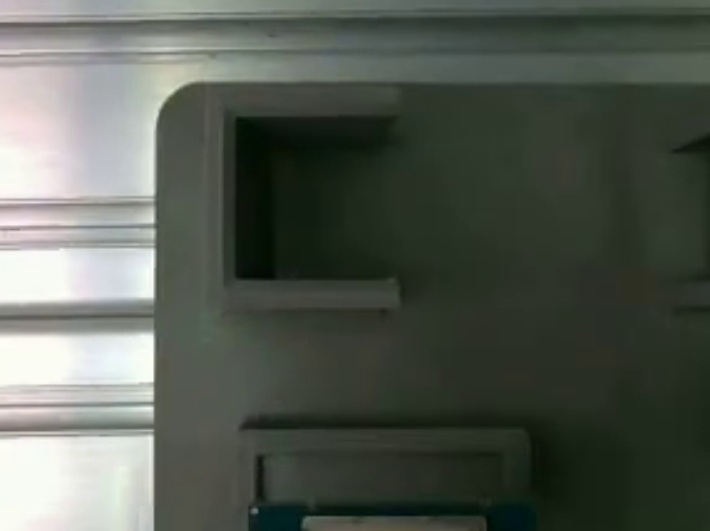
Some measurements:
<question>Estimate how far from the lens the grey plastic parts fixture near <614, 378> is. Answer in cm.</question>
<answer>20.7</answer>
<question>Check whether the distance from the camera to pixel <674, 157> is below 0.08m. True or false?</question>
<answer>false</answer>
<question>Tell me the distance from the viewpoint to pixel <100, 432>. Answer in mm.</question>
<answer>207</answer>
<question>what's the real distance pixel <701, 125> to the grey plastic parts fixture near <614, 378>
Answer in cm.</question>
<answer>5.5</answer>
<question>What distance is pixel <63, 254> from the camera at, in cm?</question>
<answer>21.0</answer>
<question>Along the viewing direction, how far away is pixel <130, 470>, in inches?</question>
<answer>8.2</answer>
